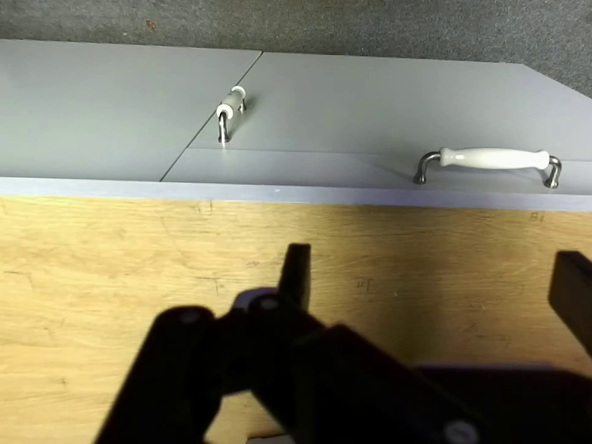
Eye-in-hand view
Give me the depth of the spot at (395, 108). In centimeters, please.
58.1
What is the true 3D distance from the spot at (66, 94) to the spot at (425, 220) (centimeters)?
50.5
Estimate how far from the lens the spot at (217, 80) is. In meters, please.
0.690
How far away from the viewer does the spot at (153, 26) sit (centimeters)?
108.8
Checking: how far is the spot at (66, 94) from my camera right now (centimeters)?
60.8
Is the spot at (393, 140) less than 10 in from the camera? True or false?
false
